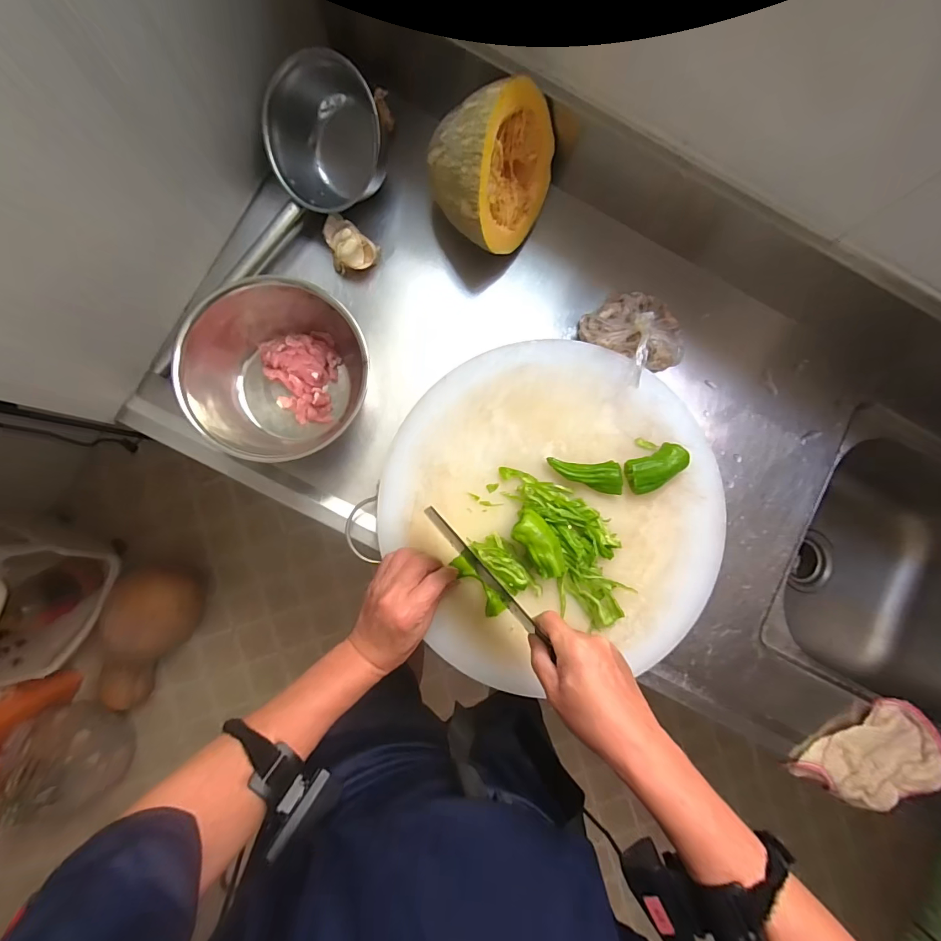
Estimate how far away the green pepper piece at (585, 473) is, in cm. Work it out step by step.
Edges: (549, 465), (621, 469)
True span ~ 8.3 cm
Apparent span = sqrt((621 - 549)**2 + (469 - 465)**2) = 72 px
Focal length ~ 420 px
Distance = focal length * true span / apparent span = 420 * 8.3 / 72 = 48.4 cm
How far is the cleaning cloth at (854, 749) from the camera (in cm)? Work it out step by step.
Edges: (787, 762), (940, 762)
True span ~ 19.5 cm
Apparent span = 940 - 787 = 153 px
Distance = focal length * true span / apparent span = 420 * 19.5 / 153 = 53.5 cm
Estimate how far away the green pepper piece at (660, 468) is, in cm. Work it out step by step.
Edges: (627, 483), (689, 452)
True span ~ 8.1 cm
Apparent span = sqrt((689 - 627)**2 + (483 - 452)**2) = 69 px
Distance = focal length * true span / apparent span = 420 * 8.1 / 69 = 49.3 cm
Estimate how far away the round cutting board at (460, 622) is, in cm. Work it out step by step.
Edges: (541, 340), (541, 697)
True span ~ 41.0 cm
Apparent span = 697 - 340 = 357 px
Distance = focal length * true span / apparent span = 420 * 41.0 / 357 = 48.2 cm
